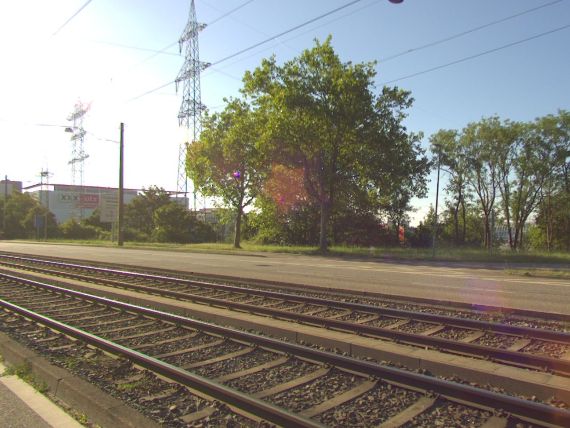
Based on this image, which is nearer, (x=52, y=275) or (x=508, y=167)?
(x=52, y=275)

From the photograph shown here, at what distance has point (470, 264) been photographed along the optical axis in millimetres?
21828

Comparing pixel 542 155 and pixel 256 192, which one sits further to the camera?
pixel 542 155

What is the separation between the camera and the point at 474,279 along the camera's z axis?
14.1 metres

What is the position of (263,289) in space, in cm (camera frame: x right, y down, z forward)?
(-54, 192, 1160)

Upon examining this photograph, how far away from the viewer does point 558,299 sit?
930cm

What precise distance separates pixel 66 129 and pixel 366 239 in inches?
1414

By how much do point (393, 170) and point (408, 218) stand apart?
83.8 feet

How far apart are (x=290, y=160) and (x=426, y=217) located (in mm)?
38043

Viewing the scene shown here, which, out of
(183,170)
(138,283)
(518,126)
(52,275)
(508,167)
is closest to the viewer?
(138,283)

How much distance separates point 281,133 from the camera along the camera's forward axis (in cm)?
2866

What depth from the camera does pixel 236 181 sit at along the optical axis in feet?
116

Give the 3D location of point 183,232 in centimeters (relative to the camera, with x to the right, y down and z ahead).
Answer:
(-1363, 253, 6124)

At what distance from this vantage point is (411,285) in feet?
40.1

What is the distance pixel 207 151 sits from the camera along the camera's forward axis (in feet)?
106

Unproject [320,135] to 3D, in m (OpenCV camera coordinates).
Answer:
(2.35, -4.97, 28.47)

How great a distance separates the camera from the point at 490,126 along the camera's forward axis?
45363 millimetres

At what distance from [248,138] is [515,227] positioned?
119 feet

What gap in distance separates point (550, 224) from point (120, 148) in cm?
4459

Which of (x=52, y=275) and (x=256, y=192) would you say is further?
(x=256, y=192)

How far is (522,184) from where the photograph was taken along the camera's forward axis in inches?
1983

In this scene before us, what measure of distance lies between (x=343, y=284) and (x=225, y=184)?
93.1ft

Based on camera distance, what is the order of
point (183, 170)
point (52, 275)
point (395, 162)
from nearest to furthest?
point (52, 275)
point (395, 162)
point (183, 170)
